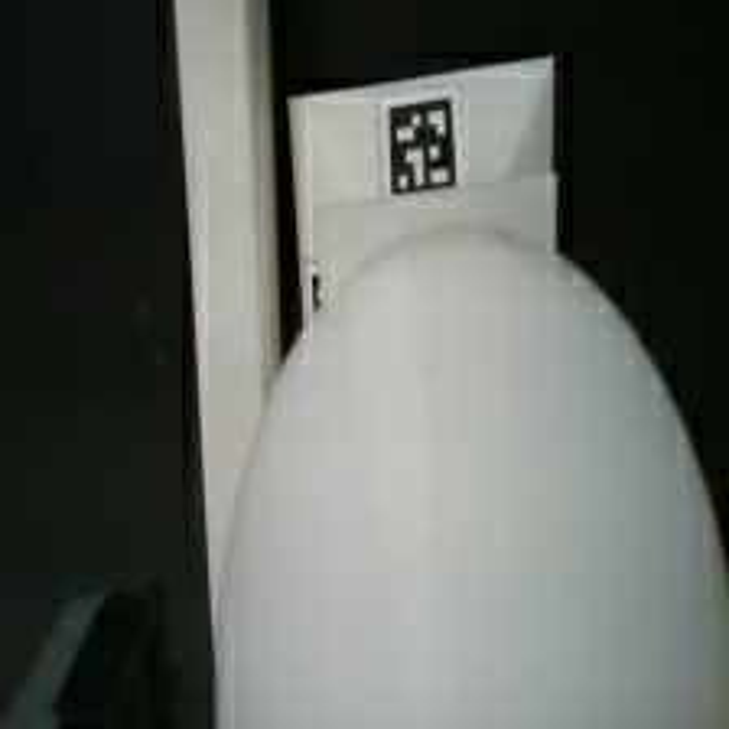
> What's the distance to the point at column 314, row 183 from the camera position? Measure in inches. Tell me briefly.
The distance between the lens and the point at column 314, row 183 is 6.8 in.
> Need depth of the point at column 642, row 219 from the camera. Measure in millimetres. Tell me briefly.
The estimated depth of the point at column 642, row 219 from the camera is 179 mm.
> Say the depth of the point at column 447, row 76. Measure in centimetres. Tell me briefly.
The point at column 447, row 76 has a depth from the camera of 16.6 cm.
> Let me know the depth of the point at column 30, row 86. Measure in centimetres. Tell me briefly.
The point at column 30, row 86 has a depth from the camera of 18.2 cm.
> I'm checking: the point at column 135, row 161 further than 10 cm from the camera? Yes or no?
Yes.
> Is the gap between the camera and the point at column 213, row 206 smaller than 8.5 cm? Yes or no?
No.
